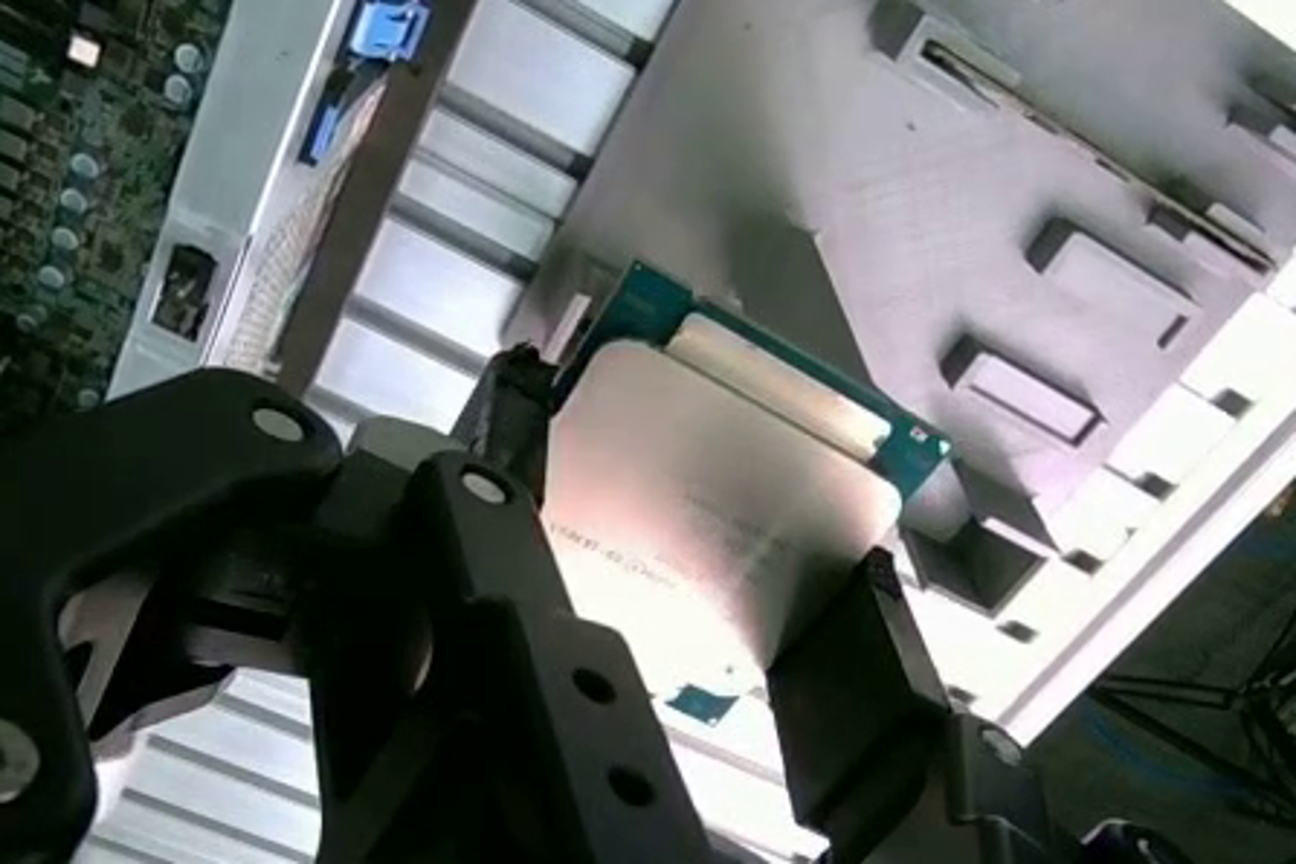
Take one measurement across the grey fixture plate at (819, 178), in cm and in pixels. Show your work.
Actual span ≈ 21.1 cm
Opposite edges: (659, 48), (1208, 338)
Span in pixels = √((1208 - 659)² + (338 - 48)²) = 621 px
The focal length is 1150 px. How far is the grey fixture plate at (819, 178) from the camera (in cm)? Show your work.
Distance = focal length · actual span / span in pixels = 1150 · 21.1 / 621 = 39.1 cm
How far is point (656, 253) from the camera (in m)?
0.385
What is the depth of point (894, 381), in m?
0.407
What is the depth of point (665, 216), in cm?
37.8
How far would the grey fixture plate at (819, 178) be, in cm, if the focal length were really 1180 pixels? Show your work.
Distance = focal length · actual span / span in pixels = 1180 · 21.1 / 621 = 40.1 cm
